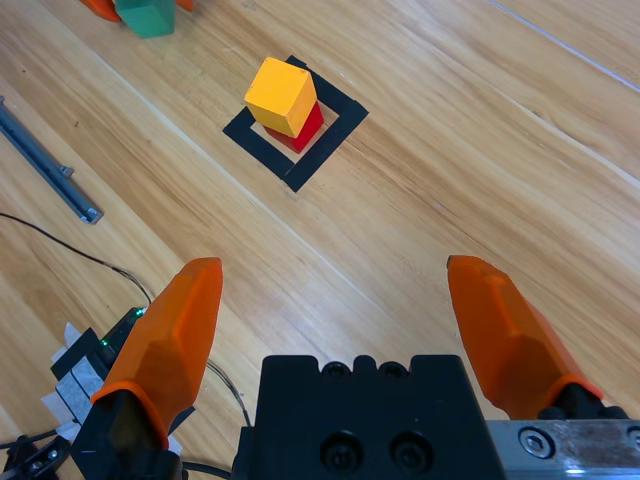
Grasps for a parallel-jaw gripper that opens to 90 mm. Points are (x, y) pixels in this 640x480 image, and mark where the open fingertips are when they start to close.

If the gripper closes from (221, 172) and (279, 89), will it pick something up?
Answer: No

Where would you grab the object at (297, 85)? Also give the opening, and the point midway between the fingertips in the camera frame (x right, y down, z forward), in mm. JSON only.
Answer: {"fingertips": [[239, 116], [331, 90]], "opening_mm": 81, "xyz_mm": [-30, -121, 329]}

